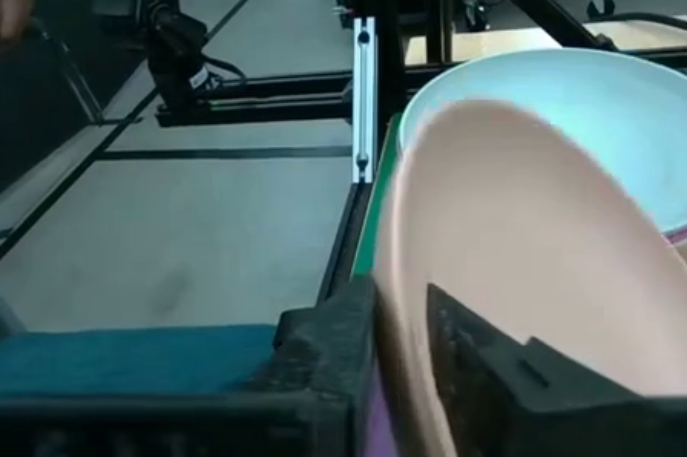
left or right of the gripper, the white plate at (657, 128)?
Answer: Looks like right.
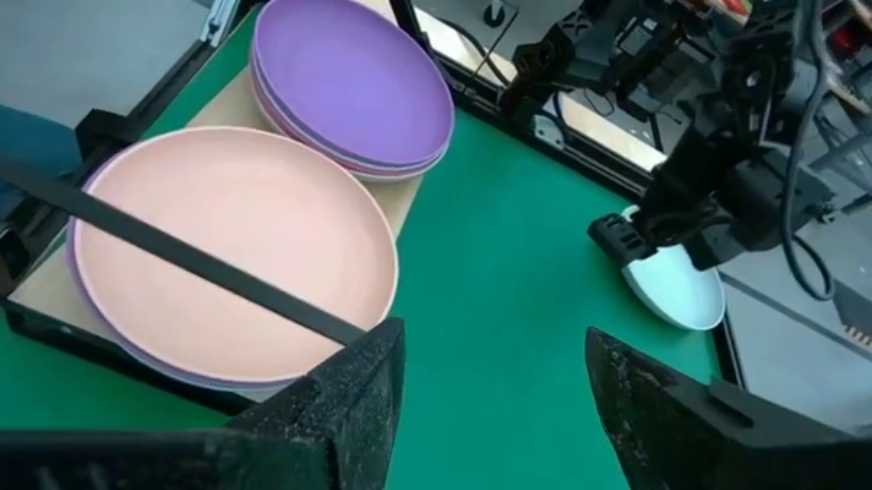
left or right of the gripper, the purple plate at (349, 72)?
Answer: Looks like left.
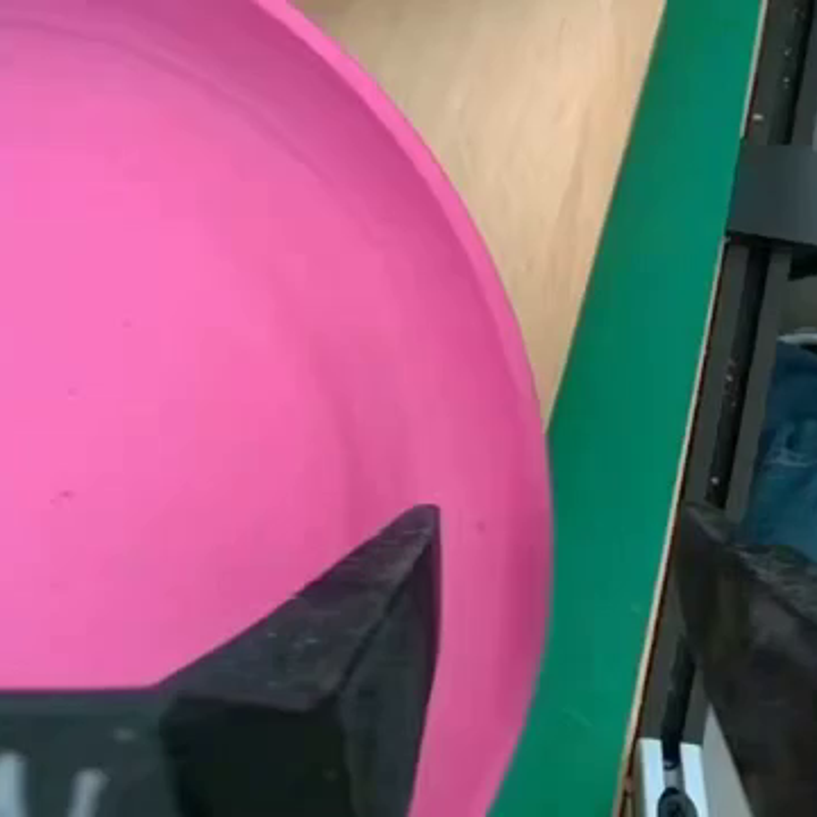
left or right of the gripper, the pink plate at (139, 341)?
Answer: Looks like left.
